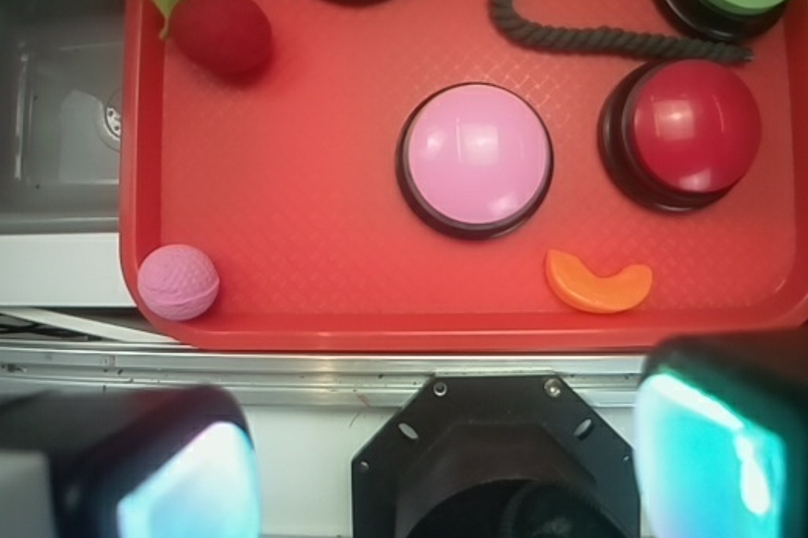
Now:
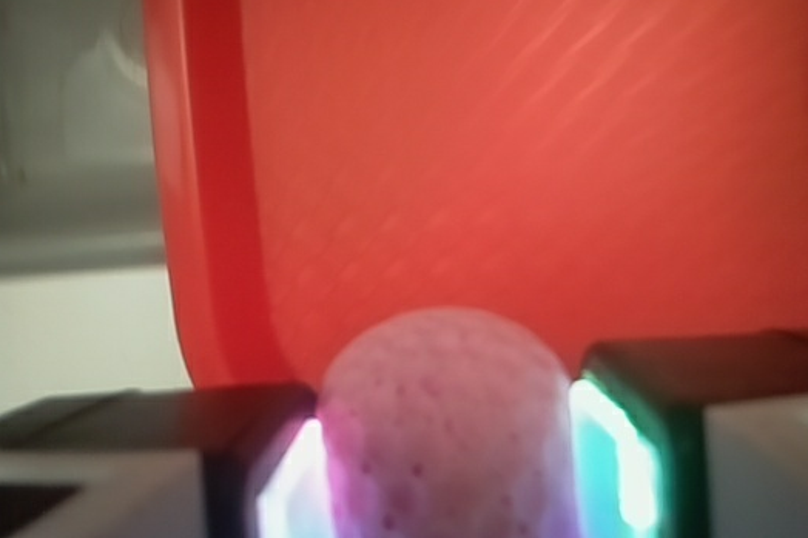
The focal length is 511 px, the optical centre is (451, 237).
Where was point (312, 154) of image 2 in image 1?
[183, 186]
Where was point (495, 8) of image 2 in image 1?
[264, 133]
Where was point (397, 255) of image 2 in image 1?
[215, 231]
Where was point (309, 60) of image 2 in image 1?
[186, 147]
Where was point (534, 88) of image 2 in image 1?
[276, 166]
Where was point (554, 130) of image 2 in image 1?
[283, 184]
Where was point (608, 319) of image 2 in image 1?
[301, 263]
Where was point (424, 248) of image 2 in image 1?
[227, 229]
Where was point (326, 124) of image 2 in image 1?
[190, 173]
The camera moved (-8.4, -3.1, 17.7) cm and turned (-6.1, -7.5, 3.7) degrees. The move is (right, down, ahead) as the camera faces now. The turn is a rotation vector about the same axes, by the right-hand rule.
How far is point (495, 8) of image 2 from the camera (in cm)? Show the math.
Same point in image 1: (264, 133)
Lens distortion: small
Without the rotation = (264, 133) rotated by (6.1, 7.5, -3.7) degrees = (325, 90)
Shift in x = 325 − 495 = -170 px
Pixels from centre = 325 − 451 = -126 px
Depth = (focal length × move right − pixels from centre × move ahead) / shift = (511 × (-8.4) − (-126) × 17.7) / (-170) = (-4292.4 − (-2230.2)) / (-170) = -2062.2 / (-170) = 12.1 cm
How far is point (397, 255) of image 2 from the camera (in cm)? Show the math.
Same point in image 1: (215, 231)
Lens distortion: small
Without the rotation = (215, 231) rotated by (6.1, 7.5, -3.7) degrees = (289, 190)
Shift in x = 289 − 397 = -108 px
Pixels from centre = 289 − 451 = -162 px
Depth = (focal length × move right − pixels from centre × move ahead) / shift = (511 × (-8.4) − (-162) × 17.7) / (-108) = (-4292.4 − (-2867.4)) / (-108) = -1425 / (-108) = 13.2 cm
